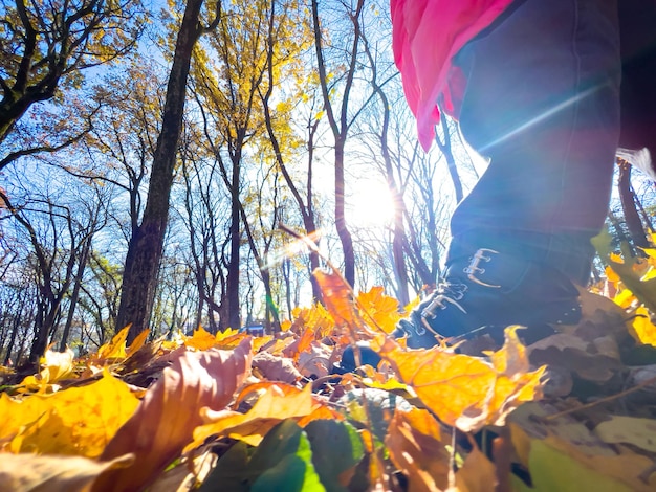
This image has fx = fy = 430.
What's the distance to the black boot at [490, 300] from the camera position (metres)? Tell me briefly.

Its depth is about 0.657 m.

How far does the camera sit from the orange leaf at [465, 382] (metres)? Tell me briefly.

Around 0.312 m.

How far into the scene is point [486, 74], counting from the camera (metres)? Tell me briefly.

I'd estimate 0.848 m.

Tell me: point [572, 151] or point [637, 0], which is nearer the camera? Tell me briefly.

Point [572, 151] is closer.

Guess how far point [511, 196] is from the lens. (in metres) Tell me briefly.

About 0.746 m from the camera.

